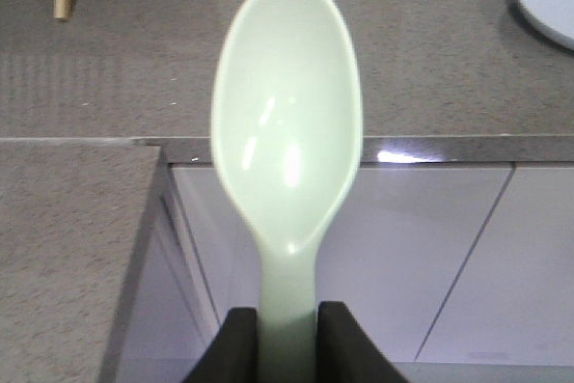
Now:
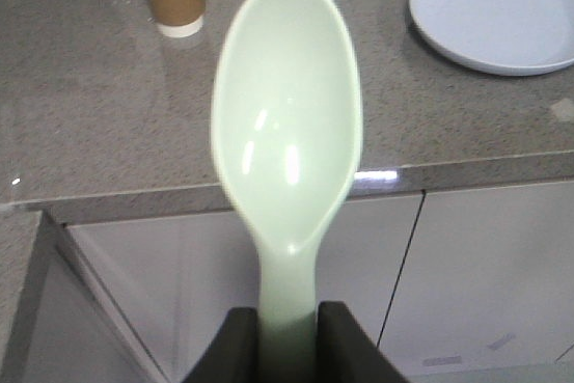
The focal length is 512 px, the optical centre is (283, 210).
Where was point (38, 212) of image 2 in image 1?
[157, 147]
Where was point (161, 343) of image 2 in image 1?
[228, 297]
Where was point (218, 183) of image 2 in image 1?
hidden
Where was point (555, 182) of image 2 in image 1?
out of view
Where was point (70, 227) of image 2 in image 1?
[174, 169]
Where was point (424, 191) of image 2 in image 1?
[513, 164]
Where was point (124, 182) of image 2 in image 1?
hidden
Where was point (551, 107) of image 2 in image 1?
out of view
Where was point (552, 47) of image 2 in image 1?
out of view
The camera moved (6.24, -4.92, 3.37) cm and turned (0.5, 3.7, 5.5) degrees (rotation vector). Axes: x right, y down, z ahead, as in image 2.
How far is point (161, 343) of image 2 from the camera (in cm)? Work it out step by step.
Same point in image 1: (228, 297)
Lens distortion: small
Corrected for the turn = (228, 297) rotated by (-0.5, -3.7, -5.5) degrees = (203, 309)
Parallax in x = 203 − 161 = 42 px
Pixels from centre = 203 − 283 = -80 px
Depth = (focal length × move right − pixels from centre × move ahead) ÷ parallax = (512 × 6.24 − (-80) × 3.37) ÷ 42 = (3194.88 − (-269.6)) ÷ 42 = 3464.48 ÷ 42 = 82.5 cm
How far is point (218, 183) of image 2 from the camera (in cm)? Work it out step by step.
Same point in image 1: hidden, so can't triangulate
Depth ≈ 50.6 cm
